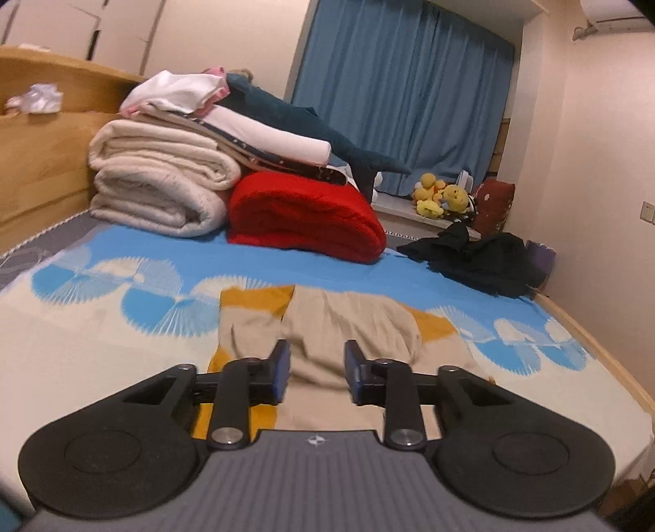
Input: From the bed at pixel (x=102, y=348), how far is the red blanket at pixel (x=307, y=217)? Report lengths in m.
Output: 0.8 m.
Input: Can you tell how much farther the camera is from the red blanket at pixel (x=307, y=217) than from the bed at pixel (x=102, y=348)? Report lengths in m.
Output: 0.6 m.
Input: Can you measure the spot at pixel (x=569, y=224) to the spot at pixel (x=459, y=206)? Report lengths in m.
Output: 0.7 m.
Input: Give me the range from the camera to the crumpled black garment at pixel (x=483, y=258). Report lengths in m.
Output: 1.2 m.
